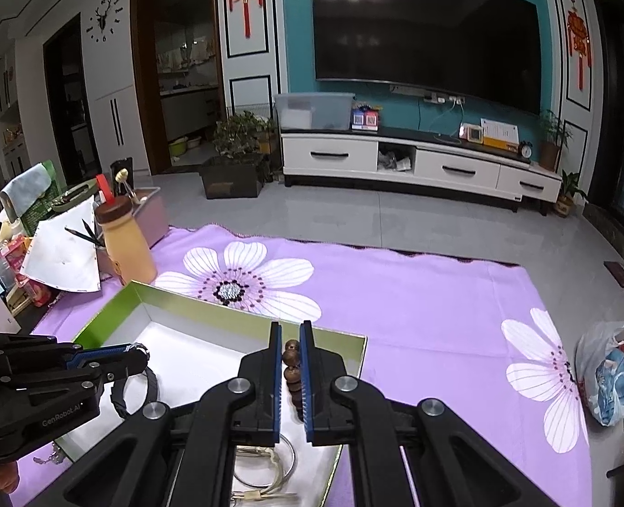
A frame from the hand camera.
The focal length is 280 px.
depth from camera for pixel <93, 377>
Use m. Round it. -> About 0.1 m.
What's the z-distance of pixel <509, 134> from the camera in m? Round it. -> About 1.5 m.
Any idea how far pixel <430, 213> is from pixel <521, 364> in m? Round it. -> About 1.4 m.
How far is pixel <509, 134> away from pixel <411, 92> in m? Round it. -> About 0.8 m.
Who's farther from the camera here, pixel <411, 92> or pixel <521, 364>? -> Pixel <411, 92>.
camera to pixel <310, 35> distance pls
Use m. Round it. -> About 1.5 m.
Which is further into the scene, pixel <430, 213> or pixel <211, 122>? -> Pixel <211, 122>.
